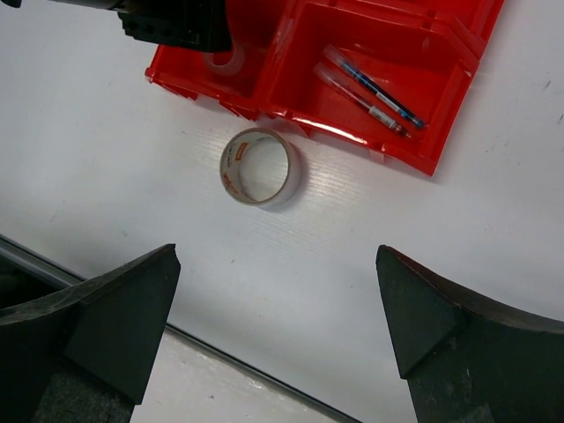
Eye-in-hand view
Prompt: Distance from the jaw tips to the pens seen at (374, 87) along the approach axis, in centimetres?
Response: 26.3 cm

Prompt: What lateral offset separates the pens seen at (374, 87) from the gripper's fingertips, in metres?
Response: right: 0.097 m

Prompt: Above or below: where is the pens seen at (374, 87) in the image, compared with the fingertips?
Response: above

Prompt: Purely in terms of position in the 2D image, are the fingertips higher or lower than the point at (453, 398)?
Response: higher

